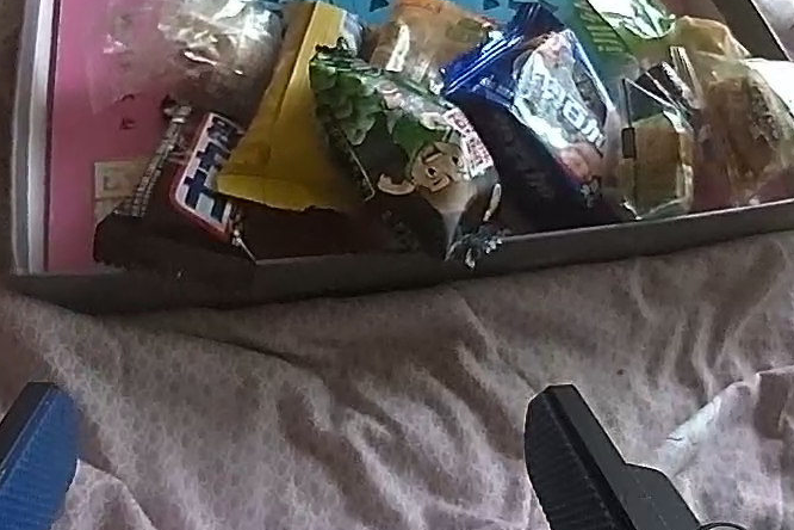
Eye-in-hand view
Should a gripper that must stay clear of the green snack packet @ 405,145 avoid moving left from the yellow packet @ 279,161, as seen by the camera? -> no
In a mirror-image copy of this photo, is the green snack packet @ 405,145 to the right or left of the yellow packet @ 279,161? -> left
